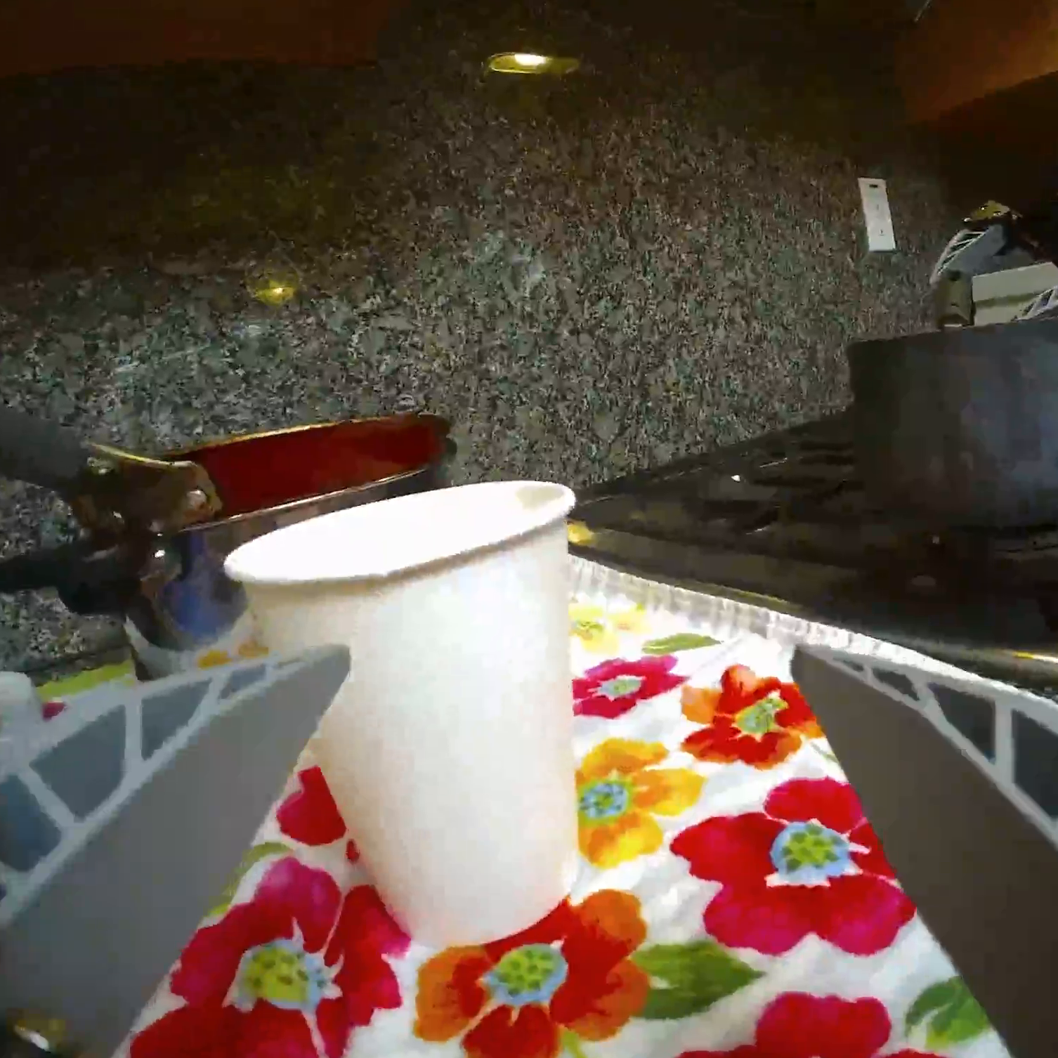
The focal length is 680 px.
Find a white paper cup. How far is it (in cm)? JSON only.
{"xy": [446, 747], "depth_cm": 15.0}
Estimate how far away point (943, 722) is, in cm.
7.5
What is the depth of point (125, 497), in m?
0.265
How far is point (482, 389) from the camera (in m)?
0.661
